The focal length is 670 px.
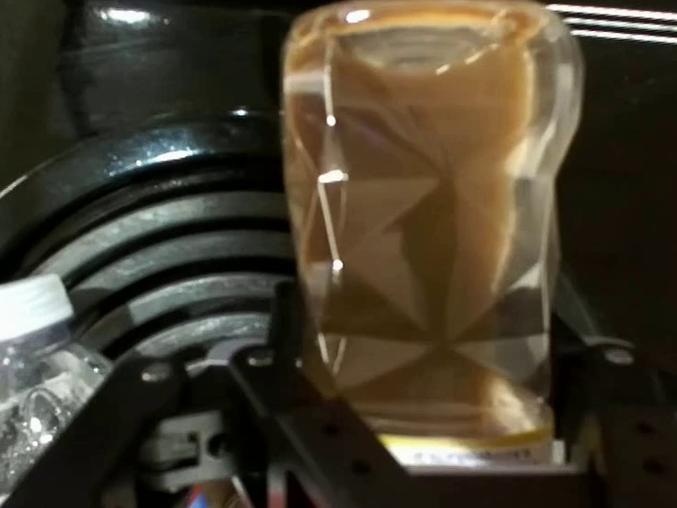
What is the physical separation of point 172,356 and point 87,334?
0.087 ft

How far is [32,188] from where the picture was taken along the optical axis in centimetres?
19.7

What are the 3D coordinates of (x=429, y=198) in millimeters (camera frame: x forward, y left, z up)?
(144, -19, 12)

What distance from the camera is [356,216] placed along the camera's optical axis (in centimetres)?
14.5

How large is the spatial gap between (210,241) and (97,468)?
11.0 cm

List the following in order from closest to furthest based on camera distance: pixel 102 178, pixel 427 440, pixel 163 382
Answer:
pixel 163 382 < pixel 427 440 < pixel 102 178

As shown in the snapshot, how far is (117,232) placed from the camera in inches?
7.62

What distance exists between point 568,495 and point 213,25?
15.8cm

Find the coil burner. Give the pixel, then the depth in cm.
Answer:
(206, 243), 19.6 cm

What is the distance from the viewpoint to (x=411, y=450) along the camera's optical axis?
0.143 m

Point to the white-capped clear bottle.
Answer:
[10, 422]

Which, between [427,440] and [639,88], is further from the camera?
[639,88]

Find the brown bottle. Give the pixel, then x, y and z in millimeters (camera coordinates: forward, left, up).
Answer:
[424,221], at (144, -18, 7)

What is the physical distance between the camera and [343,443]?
0.307 feet

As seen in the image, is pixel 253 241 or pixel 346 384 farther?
pixel 253 241

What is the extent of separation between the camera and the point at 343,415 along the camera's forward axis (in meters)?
0.100

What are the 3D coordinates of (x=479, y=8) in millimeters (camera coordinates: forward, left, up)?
(145, -30, 52)

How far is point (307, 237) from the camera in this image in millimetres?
148

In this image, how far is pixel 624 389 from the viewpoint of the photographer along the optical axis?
0.385 feet

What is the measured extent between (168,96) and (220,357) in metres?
0.080
